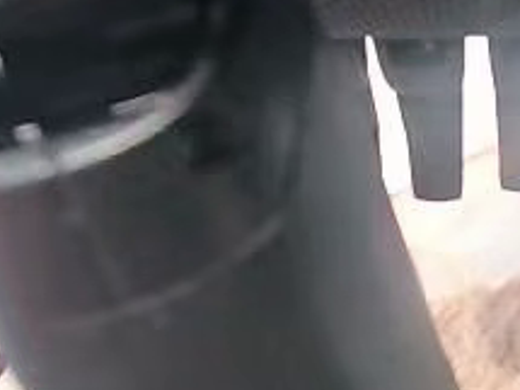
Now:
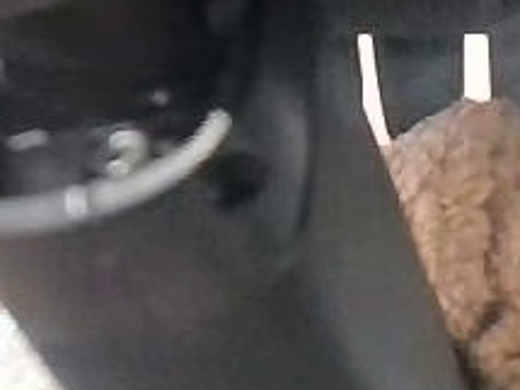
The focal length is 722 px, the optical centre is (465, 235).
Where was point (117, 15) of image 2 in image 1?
on the gripper
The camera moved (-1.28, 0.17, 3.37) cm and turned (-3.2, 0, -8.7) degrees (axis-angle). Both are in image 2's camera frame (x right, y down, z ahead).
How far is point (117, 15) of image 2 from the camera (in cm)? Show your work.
Same point in image 1: it moves with the camera, so can't triangulate
Depth ≈ 5.2 cm
